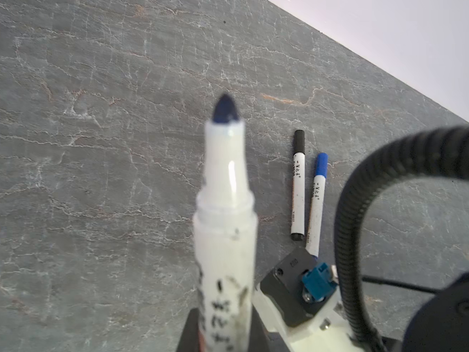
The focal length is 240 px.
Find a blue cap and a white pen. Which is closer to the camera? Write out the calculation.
Blue cap: pixel (322, 158), depth ≈ 31.9 cm
White pen: pixel (225, 347), depth ≈ 6.0 cm
Comparison: 6.0 < 31.9
Closer: white pen
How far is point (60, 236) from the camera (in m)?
0.20
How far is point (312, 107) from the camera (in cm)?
36.0
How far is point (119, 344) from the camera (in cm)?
19.1
